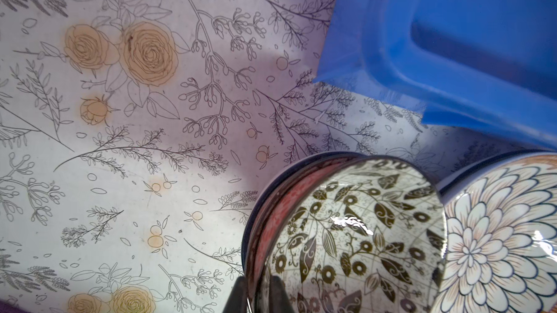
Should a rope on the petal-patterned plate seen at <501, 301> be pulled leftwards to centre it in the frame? yes
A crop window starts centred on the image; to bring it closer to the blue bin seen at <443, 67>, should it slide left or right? right
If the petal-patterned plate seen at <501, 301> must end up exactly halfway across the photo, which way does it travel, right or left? left
